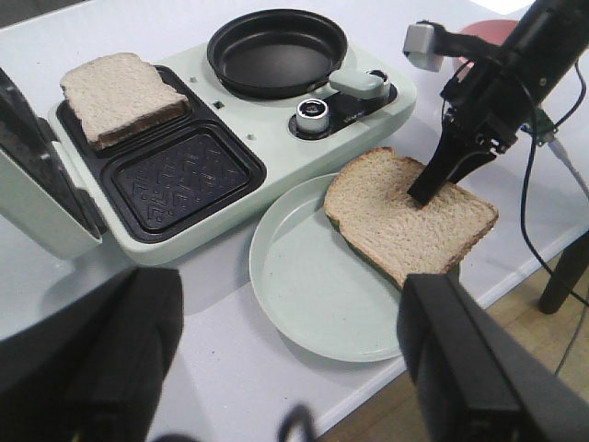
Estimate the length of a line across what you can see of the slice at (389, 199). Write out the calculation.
Real span ≈ 14.2 cm
Opposite edges: (347, 164), (461, 259)
Span in the image = √((461 - 347)² + (259 - 164)²) = 148 px
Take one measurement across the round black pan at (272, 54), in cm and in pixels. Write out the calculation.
Real span ≈ 16.1 cm
Opposite edges: (207, 54), (344, 54)
Span in the image = 344 - 207 = 137 px
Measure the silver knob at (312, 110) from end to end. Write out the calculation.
Real span ≈ 3.6 cm
Opposite edges: (312, 98), (312, 133)
Span in the image = 133 - 98 = 35 px
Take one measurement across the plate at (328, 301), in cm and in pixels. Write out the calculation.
Real span ≈ 16.8 cm
Opposite edges: (277, 200), (363, 361)
Span in the image = √((363 - 277)² + (361 - 200)²) = 183 px
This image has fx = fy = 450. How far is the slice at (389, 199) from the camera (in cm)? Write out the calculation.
Distance from the camera = focal length · real span / span in the image = 450 · 14.2 / 148 = 43.2 cm
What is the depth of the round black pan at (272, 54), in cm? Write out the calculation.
Distance from the camera = focal length · real span / span in the image = 450 · 16.1 / 137 = 52.9 cm
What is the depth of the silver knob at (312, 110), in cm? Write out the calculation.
Distance from the camera = focal length · real span / span in the image = 450 · 3.6 / 35 = 46.3 cm
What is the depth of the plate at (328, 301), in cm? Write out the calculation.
Distance from the camera = focal length · real span / span in the image = 450 · 16.8 / 183 = 41.3 cm
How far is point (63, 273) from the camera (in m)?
0.438
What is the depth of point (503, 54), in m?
0.360
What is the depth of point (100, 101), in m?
0.486
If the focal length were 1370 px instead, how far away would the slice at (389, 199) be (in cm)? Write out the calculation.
Distance from the camera = focal length · real span / span in the image = 1370 · 14.2 / 148 = 131.4 cm
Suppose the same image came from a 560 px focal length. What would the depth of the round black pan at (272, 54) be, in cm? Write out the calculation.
Distance from the camera = focal length · real span / span in the image = 560 · 16.1 / 137 = 65.8 cm
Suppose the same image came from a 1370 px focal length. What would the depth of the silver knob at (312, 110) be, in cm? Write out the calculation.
Distance from the camera = focal length · real span / span in the image = 1370 · 3.6 / 35 = 140.9 cm
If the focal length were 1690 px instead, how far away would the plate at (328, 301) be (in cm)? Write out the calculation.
Distance from the camera = focal length · real span / span in the image = 1690 · 16.8 / 183 = 155.1 cm
